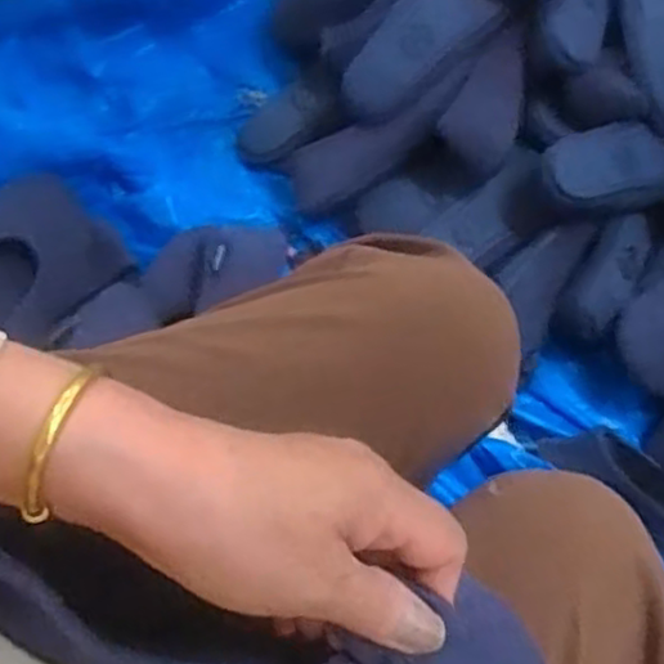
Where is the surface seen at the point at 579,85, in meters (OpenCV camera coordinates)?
(0.250, -0.248, 0.844)

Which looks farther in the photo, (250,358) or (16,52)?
(16,52)

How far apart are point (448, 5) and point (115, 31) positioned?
422mm

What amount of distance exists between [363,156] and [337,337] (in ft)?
1.745

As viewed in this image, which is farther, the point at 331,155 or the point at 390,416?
the point at 331,155

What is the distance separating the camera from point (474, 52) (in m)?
0.857

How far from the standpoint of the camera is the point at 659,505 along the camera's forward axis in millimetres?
792

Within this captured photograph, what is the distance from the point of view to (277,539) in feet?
0.894

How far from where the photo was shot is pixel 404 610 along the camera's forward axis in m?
0.310

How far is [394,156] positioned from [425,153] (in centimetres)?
3.3

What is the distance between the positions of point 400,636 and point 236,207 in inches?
27.37

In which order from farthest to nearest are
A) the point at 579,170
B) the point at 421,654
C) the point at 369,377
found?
the point at 579,170, the point at 369,377, the point at 421,654

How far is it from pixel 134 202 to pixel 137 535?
69.3 cm

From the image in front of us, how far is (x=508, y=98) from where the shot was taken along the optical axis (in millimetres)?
853

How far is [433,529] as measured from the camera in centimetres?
31.3

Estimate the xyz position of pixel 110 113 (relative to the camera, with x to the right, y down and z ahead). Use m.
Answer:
(-0.251, -0.249, 0.986)

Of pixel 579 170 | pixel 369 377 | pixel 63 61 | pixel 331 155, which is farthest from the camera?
pixel 63 61

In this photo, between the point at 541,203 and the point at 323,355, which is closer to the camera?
the point at 323,355

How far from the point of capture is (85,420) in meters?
0.272

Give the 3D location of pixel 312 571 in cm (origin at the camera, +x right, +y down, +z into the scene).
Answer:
(-0.6, 7.5, 27.9)

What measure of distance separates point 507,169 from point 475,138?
0.149 feet

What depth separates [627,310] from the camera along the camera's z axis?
84.2cm

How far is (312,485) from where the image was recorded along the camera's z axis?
11.00 inches
